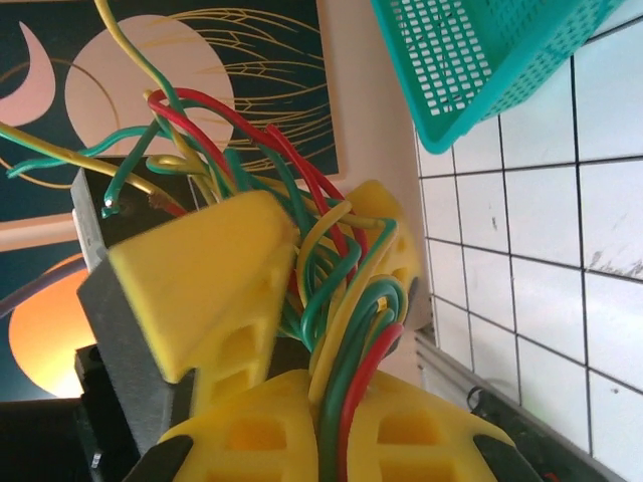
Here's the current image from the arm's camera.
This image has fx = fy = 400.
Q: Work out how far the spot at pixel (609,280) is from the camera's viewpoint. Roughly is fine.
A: approximately 349 mm
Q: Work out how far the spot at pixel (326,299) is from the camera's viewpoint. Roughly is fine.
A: approximately 88 mm
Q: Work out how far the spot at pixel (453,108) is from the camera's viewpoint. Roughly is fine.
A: approximately 412 mm
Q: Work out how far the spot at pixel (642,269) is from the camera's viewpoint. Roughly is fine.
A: approximately 319 mm
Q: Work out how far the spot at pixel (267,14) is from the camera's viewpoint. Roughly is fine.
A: approximately 650 mm
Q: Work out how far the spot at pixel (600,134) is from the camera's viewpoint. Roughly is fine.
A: approximately 332 mm
